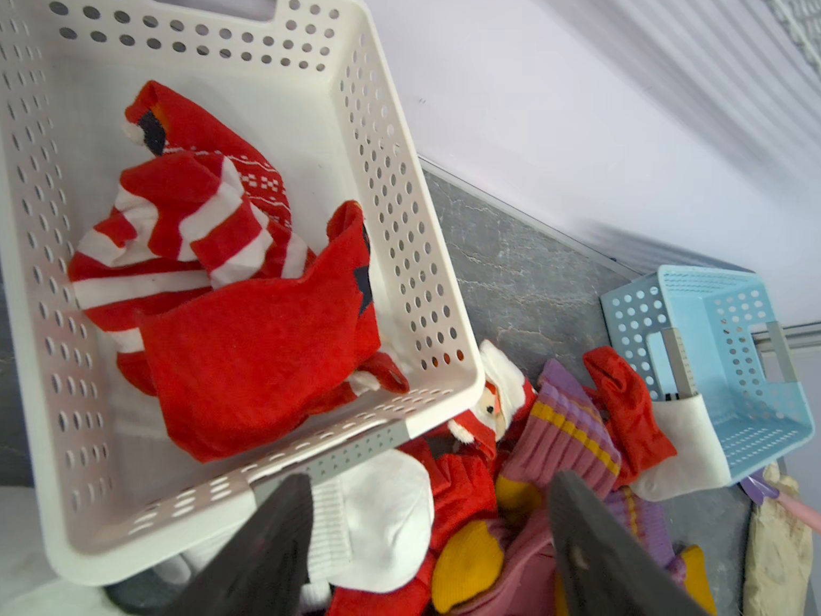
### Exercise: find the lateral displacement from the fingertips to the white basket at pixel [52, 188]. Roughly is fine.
Laterally, the white basket at pixel [52, 188] lies away from the gripper tips by 20 cm left.

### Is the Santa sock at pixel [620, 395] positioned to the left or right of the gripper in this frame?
To bring the tool in line with the Santa sock at pixel [620, 395], nudge it right.

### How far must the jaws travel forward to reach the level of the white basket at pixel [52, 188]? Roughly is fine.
The forward distance from the fingertips along the gripper's pointing direction to the white basket at pixel [52, 188] is 13 cm.

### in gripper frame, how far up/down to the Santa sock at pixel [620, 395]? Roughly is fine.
The up/down move of the end effector in its own frame that lines it up with the Santa sock at pixel [620, 395] is 15 cm down.

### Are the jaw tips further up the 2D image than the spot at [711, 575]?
Yes.

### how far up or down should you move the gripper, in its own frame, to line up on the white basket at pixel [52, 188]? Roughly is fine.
In the wrist view, the vertical jog that puts the tool tip in line with the white basket at pixel [52, 188] is 5 cm up.

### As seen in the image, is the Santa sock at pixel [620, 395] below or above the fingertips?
The Santa sock at pixel [620, 395] appears above the fingertips in the image.

